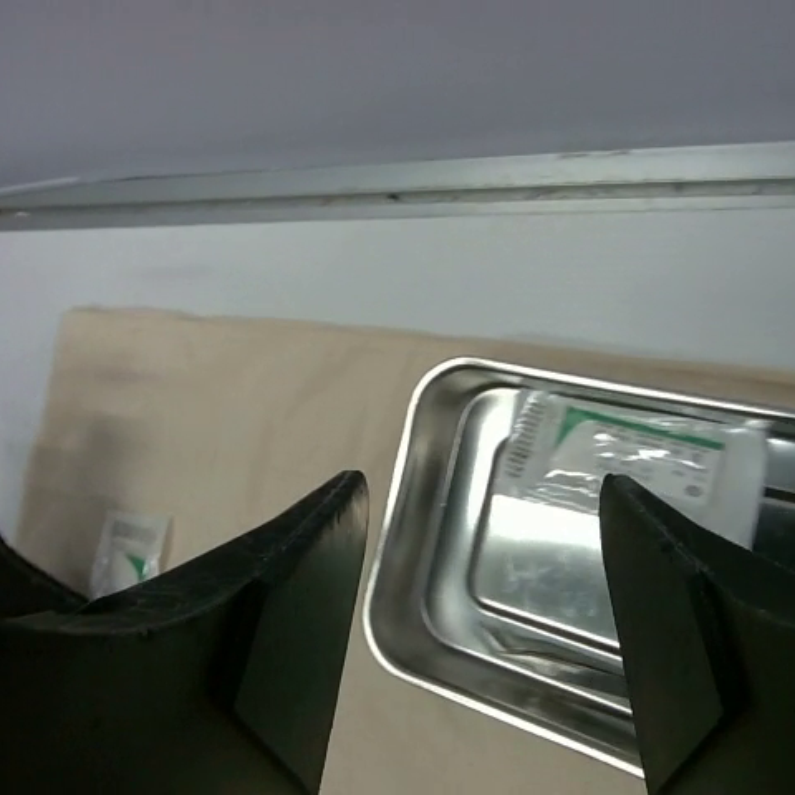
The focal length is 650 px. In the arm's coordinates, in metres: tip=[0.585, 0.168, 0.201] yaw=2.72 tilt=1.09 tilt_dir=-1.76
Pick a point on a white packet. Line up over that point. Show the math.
White packet: at (706, 464)
Where the gripper would land: (633, 494)
Gap right in the image: about 0.036 m
Gap up in the image: about 0.013 m
Image right, in the arm's axes = (cos(yaw), sin(yaw)) = (cos(2.72), sin(2.72)) = (-0.912, 0.409)
Image up, in the arm's axes = (-sin(yaw), cos(yaw)) = (-0.409, -0.912)
Move = gap right * image right + gap up * image up = 0.036 * (-0.912, 0.409) + 0.013 * (-0.409, -0.912) = (-0.038, 0.003) m
New position = tip + move = (0.585, 0.168) + (-0.038, 0.003) = (0.547, 0.171) m
Distance to move = sqrt((-0.038)^2 + 0.003^2) = 0.038 m
Lined up before moving (within 0.02 m)? 0.038 >= 0.02, so no
